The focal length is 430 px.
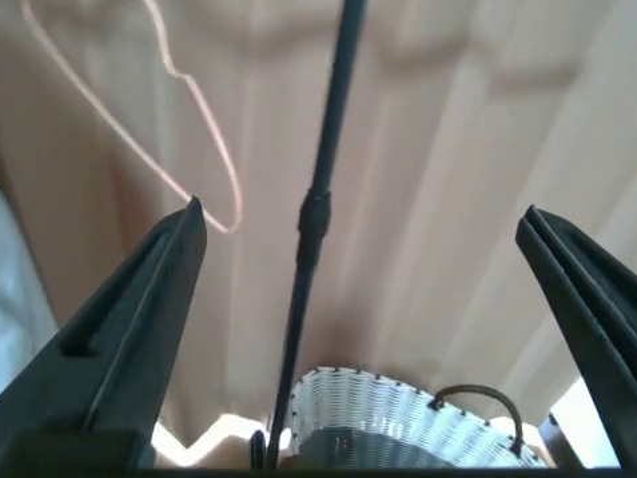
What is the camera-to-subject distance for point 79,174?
0.60 m

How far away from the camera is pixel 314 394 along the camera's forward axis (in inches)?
27.38

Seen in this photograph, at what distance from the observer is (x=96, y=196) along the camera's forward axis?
24.77 inches

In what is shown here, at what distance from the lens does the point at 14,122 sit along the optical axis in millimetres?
534
